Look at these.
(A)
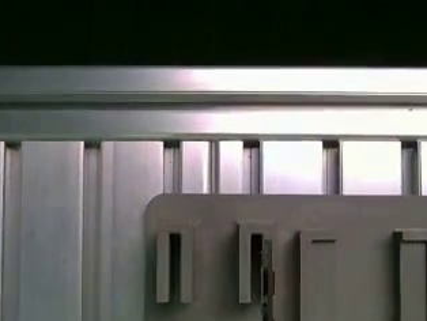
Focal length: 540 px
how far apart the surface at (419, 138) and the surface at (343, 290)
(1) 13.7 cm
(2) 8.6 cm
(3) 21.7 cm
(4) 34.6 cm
(2)
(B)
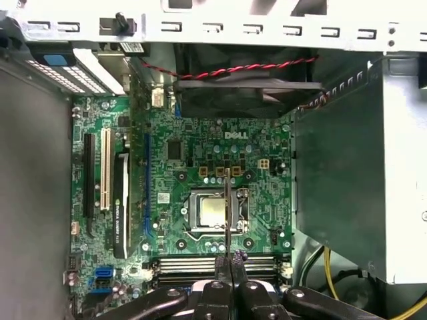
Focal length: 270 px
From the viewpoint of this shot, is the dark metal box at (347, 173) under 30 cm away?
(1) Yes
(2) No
(1)
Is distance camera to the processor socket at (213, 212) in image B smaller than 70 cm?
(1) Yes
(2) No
(1)
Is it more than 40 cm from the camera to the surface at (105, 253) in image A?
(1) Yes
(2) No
(2)
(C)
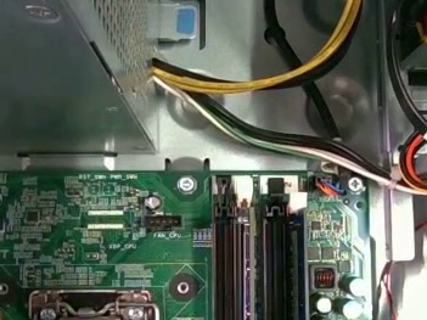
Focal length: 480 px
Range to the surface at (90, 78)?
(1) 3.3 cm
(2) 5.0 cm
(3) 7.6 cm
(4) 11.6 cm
(4)
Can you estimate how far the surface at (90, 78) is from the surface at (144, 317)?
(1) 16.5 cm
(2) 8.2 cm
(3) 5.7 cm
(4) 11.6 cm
(4)
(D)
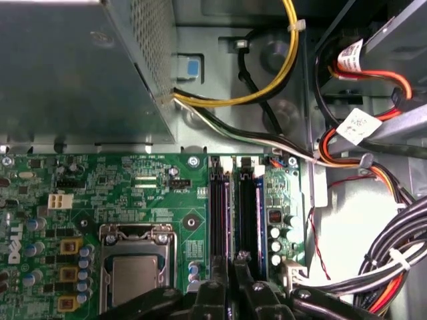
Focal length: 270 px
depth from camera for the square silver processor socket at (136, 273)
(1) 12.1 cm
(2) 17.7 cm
(2)
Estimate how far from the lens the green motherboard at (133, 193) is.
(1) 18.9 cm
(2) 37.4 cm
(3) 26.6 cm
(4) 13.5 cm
(1)
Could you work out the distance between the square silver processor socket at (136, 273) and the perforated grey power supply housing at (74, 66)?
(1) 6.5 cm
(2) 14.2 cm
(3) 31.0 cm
(2)
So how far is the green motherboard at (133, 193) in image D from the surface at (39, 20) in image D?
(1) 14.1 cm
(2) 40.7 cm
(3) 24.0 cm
(1)
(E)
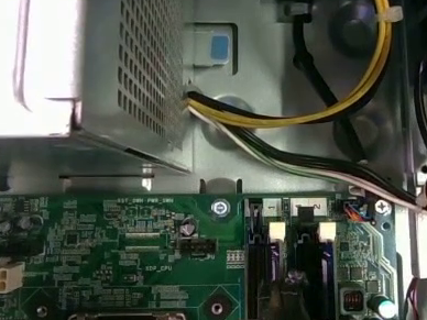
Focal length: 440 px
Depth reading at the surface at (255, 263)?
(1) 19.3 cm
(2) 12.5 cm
(1)
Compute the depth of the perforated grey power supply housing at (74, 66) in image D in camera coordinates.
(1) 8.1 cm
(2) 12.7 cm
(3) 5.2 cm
(1)
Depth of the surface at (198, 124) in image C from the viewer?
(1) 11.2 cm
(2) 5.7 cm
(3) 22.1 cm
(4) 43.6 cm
(3)
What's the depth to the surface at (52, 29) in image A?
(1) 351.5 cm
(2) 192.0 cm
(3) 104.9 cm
(3)
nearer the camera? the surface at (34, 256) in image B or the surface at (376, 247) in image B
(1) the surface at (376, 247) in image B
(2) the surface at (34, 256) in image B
(1)
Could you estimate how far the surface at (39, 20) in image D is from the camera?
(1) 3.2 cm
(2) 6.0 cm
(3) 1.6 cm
(2)
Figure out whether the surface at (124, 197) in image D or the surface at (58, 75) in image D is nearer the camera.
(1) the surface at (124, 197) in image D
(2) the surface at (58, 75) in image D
(2)
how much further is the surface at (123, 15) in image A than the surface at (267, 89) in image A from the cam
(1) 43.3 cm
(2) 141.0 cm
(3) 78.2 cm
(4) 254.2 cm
(3)
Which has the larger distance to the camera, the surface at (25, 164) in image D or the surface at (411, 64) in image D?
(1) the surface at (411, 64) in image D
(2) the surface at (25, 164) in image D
(2)
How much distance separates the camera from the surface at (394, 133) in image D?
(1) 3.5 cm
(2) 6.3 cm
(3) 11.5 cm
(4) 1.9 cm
(3)
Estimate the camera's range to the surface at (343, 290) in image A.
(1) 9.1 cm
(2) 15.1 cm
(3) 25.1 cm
(3)
